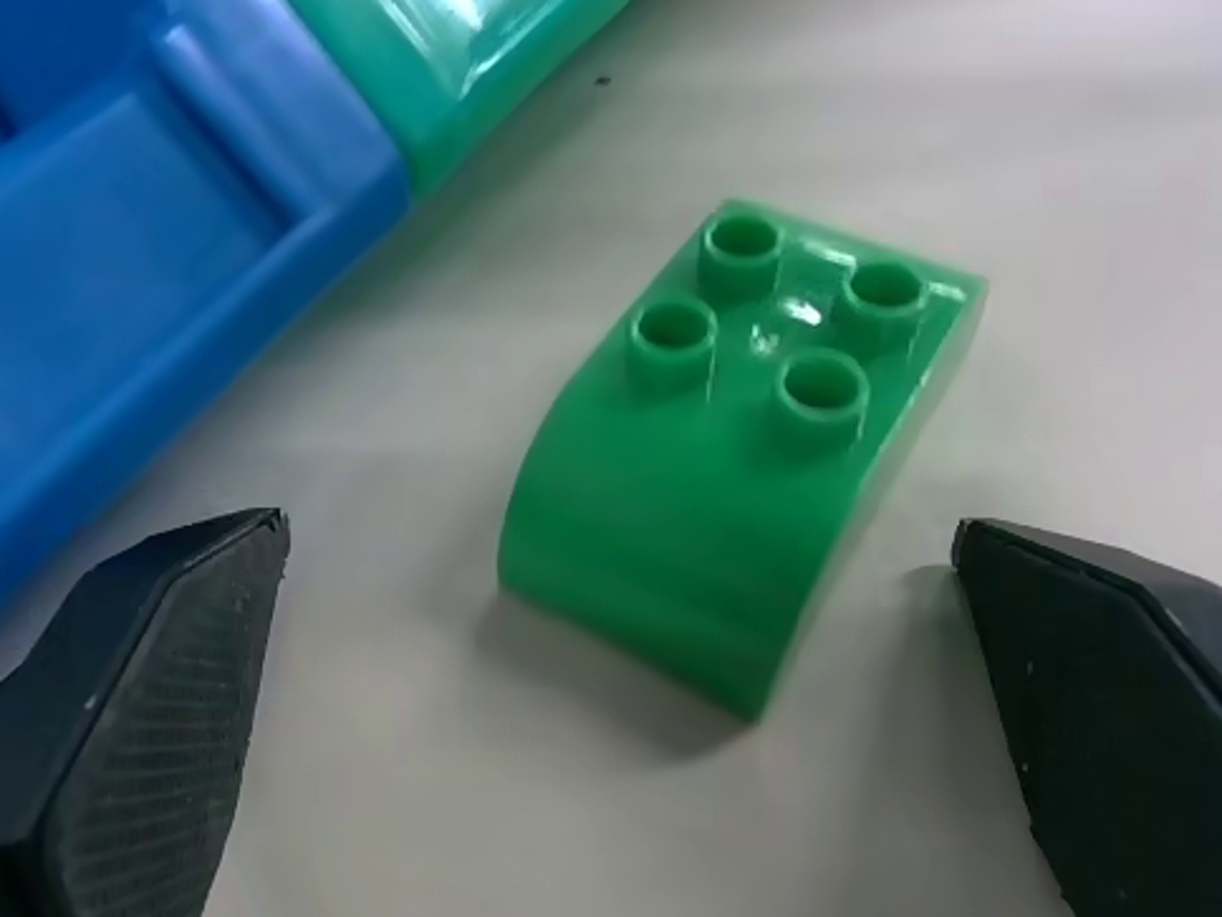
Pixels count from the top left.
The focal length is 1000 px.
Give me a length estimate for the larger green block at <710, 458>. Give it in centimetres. About 5.0 centimetres
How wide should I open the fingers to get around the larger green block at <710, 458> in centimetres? About 3.1 centimetres
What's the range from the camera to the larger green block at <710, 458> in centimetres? About 9.3 centimetres
